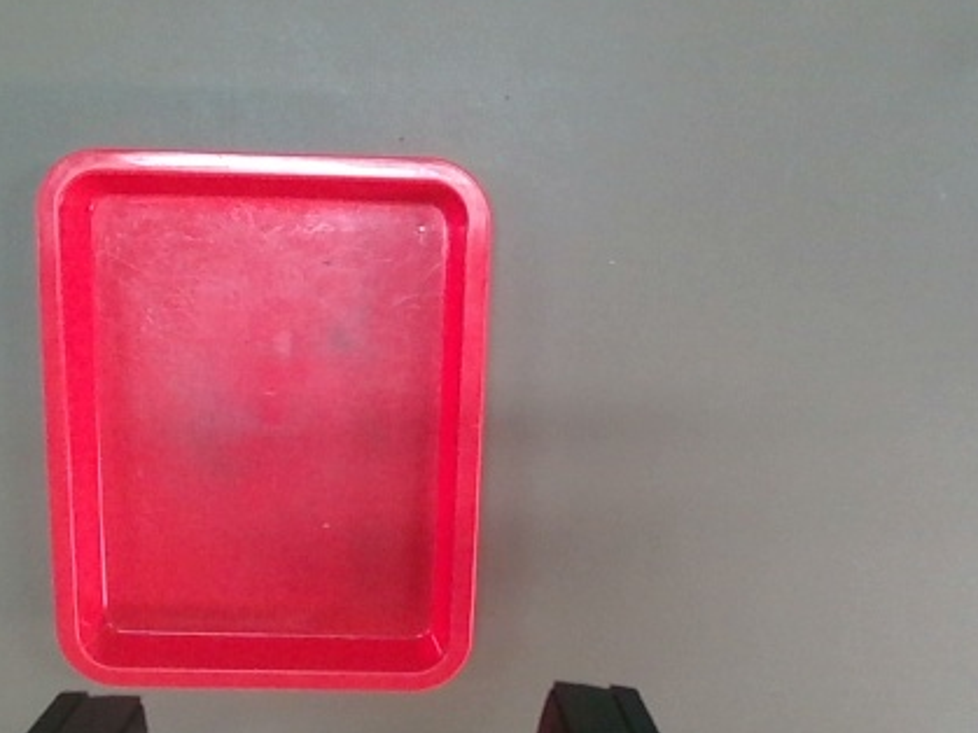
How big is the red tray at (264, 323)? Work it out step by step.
Physical size: about 33.0 cm
Opposite edges: (258, 684), (264, 156)
Apparent size = sqrt((264 - 258)^2 + (684 - 156)^2) = 528 px
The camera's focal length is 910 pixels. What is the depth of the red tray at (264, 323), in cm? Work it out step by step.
Distance = focal length * physical size / apparent size = 910 * 33.0 / 528 = 56.9 cm
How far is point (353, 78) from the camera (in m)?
0.541
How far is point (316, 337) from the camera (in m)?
0.569
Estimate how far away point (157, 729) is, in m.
0.622
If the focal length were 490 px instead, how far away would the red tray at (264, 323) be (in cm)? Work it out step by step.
Distance = focal length * physical size / apparent size = 490 * 33.0 / 528 = 30.6 cm
